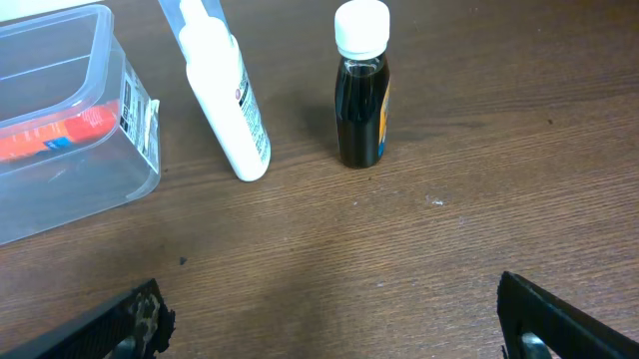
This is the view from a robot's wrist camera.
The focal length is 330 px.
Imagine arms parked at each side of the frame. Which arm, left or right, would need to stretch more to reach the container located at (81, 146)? Right
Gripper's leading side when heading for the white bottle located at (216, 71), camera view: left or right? Left
